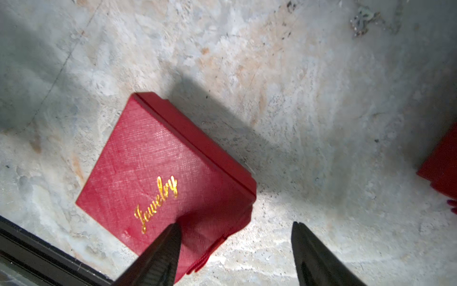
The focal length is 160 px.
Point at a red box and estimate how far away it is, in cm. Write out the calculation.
Pixel: (159, 155)
Endpoints: (108, 140), (226, 238)
Apparent size = sqrt((226 - 108)^2 + (238 - 140)^2) = 153 px
True size: about 8.6 cm
Depth = focal length * true size / apparent size = 160 * 8.6 / 153 = 9.0 cm
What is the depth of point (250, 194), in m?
0.090
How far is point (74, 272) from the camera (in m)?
0.168
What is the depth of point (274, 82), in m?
0.105
